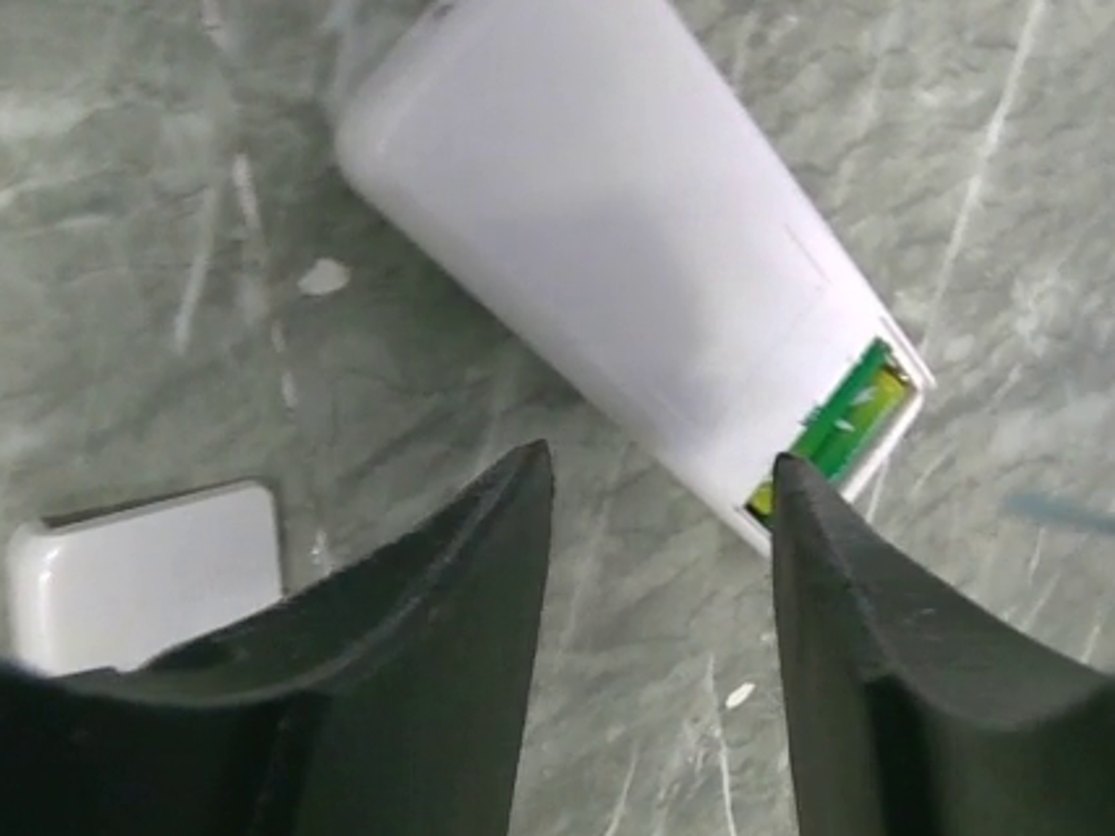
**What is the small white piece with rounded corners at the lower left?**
Probably a battery cover

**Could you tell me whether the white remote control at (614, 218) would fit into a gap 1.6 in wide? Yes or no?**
no

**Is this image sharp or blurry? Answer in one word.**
Blurry

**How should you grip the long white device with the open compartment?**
Close your jaws gently across its narrow width, keeping clear of the open compartment.

